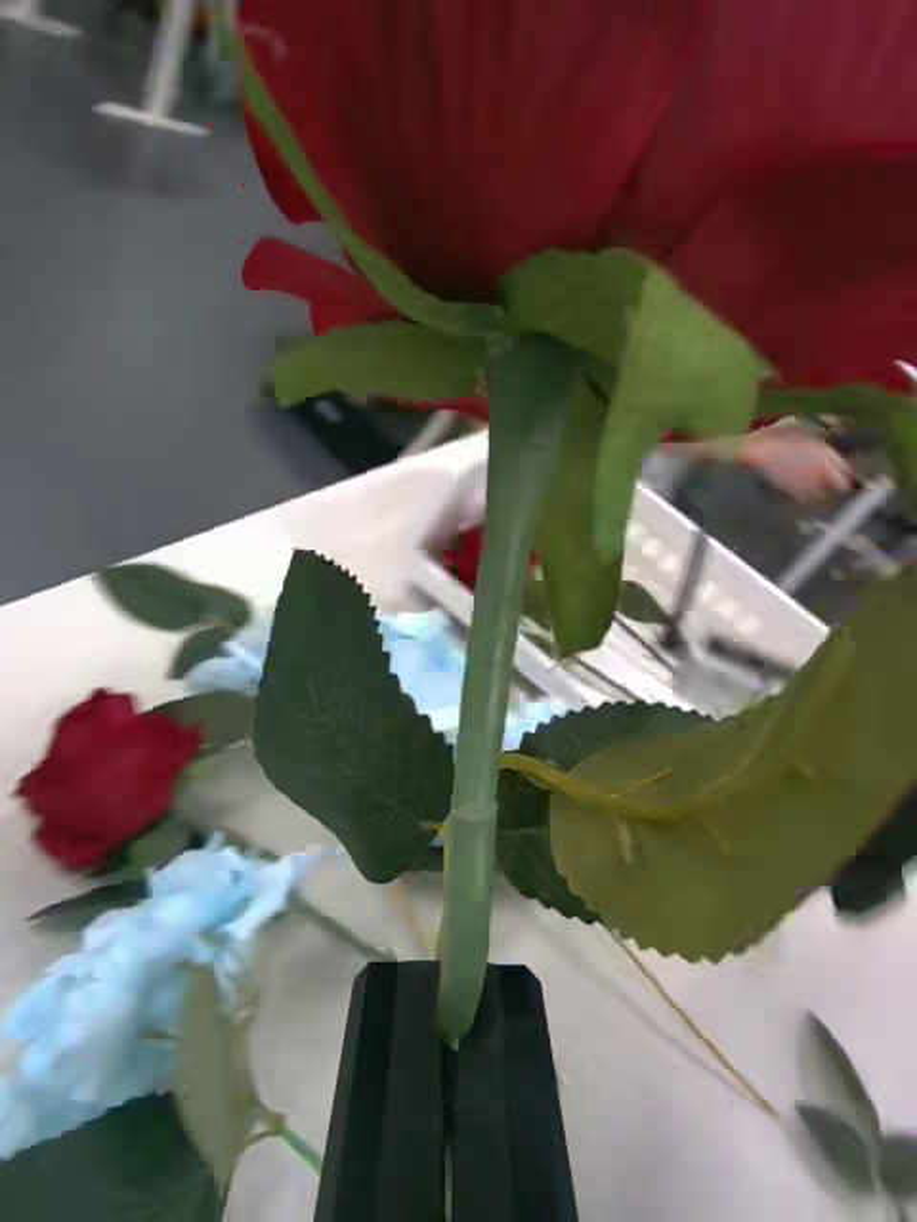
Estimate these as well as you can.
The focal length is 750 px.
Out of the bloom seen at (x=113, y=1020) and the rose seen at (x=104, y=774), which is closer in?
The bloom, it seems.

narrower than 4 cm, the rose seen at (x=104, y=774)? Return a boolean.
false

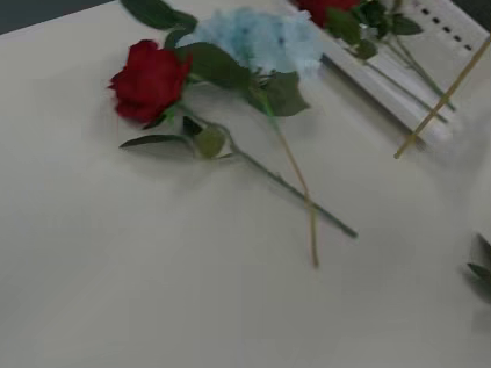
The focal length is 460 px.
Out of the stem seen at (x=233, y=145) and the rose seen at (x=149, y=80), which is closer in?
The rose, it seems.

